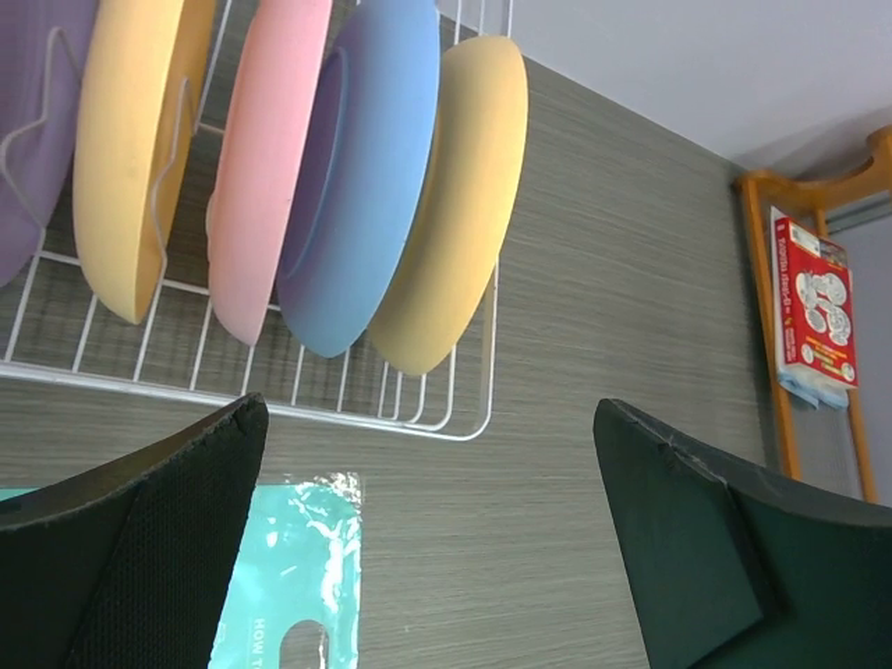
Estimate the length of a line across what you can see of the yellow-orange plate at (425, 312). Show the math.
Physical span ≈ 17.4 cm
Edges: (412, 373), (503, 38)
Apparent span = √((503 - 412)² + (373 - 38)²) = 347 px
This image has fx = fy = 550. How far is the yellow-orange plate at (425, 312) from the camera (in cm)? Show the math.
Depth = focal length × physical span / apparent span = 550 × 17.4 / 347 = 27.6 cm
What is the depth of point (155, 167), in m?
0.197
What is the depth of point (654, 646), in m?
0.108
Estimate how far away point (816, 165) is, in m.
0.717
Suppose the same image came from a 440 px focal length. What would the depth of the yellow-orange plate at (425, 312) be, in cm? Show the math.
Depth = focal length × physical span / apparent span = 440 × 17.4 / 347 = 22.1 cm
